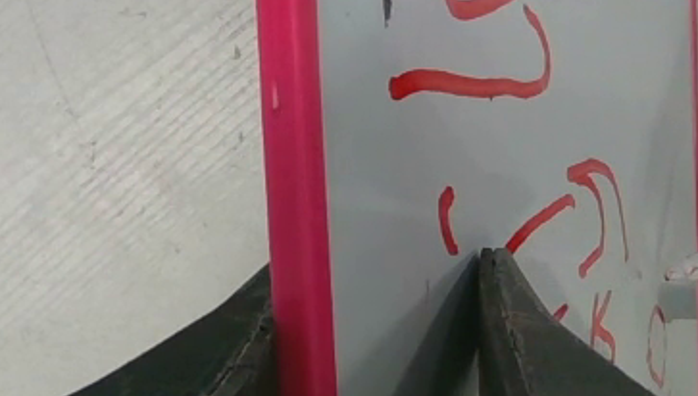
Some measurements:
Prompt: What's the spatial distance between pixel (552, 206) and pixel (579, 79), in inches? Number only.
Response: 1.4

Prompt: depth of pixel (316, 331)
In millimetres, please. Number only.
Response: 104

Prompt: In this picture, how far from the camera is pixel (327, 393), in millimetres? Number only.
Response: 105

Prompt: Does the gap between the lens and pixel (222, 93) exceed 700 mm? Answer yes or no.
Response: No

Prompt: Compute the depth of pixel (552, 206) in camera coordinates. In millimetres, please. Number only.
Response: 179

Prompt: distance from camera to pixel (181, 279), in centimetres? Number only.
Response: 34.8

